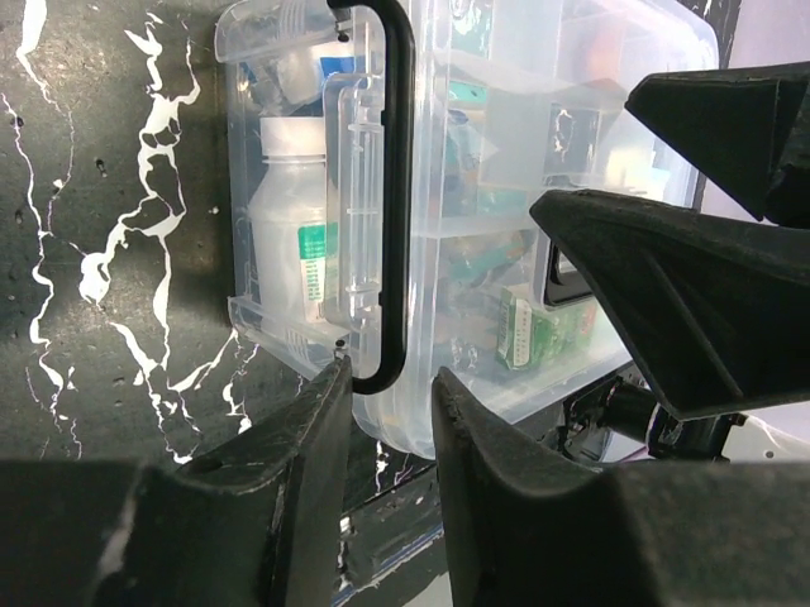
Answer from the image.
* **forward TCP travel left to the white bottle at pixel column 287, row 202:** 86 millimetres
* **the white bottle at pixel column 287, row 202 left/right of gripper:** left
